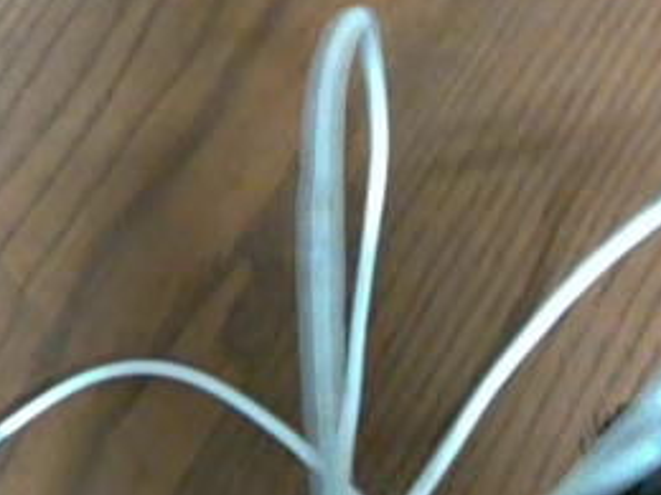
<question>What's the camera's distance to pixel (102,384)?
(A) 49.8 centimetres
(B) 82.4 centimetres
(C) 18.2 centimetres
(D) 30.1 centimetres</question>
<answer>C</answer>
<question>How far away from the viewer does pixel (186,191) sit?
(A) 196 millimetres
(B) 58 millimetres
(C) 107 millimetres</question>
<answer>A</answer>
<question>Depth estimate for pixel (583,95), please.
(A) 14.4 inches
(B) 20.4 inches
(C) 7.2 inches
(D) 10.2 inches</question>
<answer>C</answer>
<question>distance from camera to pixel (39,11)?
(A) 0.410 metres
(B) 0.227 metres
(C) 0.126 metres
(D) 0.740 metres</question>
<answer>B</answer>
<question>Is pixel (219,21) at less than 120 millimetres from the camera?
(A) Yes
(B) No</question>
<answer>B</answer>
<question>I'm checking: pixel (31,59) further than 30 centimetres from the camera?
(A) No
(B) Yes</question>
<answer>A</answer>
